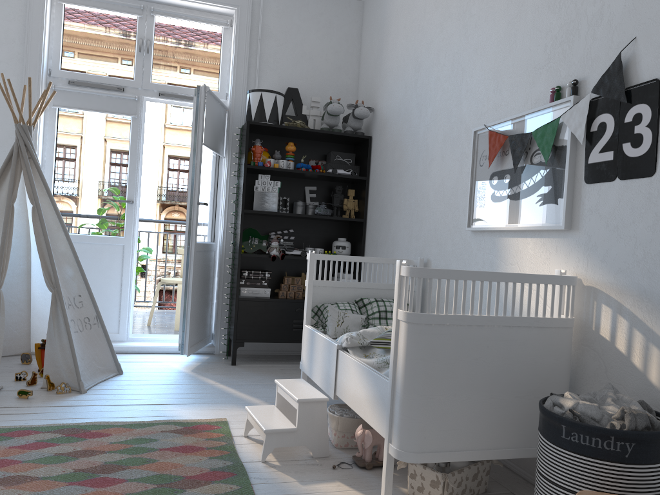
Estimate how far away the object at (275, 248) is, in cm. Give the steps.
Edge pixels: (274, 235), (274, 261)
Actual size ≈ 17.6 cm
Size in the image = 261 - 235 = 26 px
Focal length ≈ 570 px
Distance = focal length × actual size / size in the image = 570 × 17.6 / 26 = 385.8 cm
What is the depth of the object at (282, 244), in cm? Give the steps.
Edge pixels: (268, 242), (294, 242)
Actual size ≈ 19.0 cm
Size in the image = 294 - 268 = 26 px
Distance = focal length × actual size / size in the image = 570 × 19.0 / 26 = 416.5 cm
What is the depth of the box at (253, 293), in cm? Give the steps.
Edge pixels: (240, 291), (270, 293)
Actual size ≈ 21.8 cm
Size in the image = √((270 - 240)² + (293 - 291)²) = 30 px
Distance = focal length × actual size / size in the image = 570 × 21.8 / 30 = 414.2 cm
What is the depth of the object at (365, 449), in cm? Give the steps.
Edge pixels: (363, 424), (363, 467)
Actual size ≈ 17.2 cm
Size in the image = 467 - 424 = 43 px
Distance = focal length × actual size / size in the image = 570 × 17.2 / 43 = 228.0 cm
